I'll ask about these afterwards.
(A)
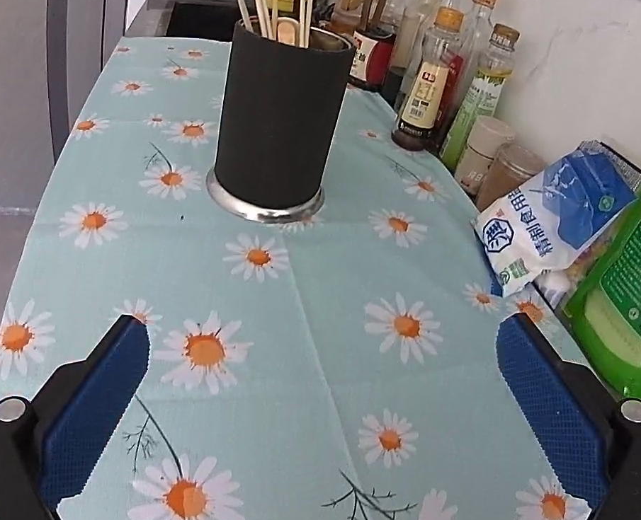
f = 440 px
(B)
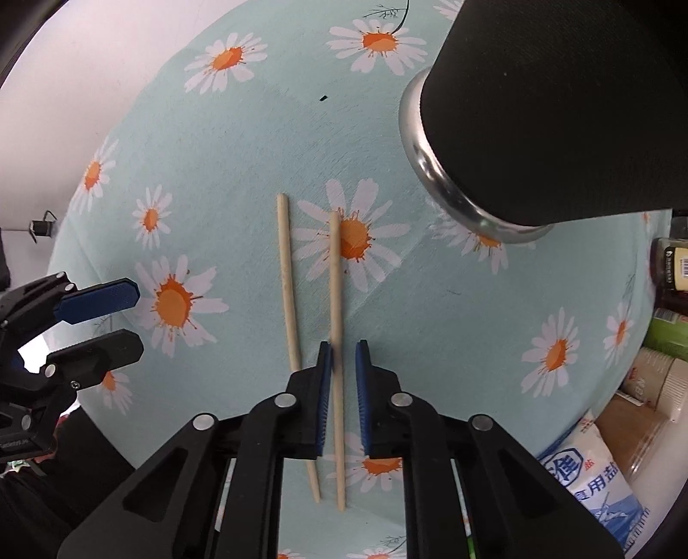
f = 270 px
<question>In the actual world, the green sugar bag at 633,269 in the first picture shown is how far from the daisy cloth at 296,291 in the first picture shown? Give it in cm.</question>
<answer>The distance is about 29.1 cm.</answer>
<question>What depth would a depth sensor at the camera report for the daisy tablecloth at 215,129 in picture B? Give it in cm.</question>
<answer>Depth: 11.7 cm.</answer>
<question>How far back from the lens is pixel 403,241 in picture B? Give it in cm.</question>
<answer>Roughly 12.2 cm from the viewpoint.</answer>
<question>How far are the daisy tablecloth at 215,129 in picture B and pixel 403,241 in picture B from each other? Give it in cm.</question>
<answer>I get 12.0 cm.</answer>
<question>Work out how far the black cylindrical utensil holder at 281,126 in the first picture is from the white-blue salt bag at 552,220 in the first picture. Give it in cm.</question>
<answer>I get 27.4 cm.</answer>
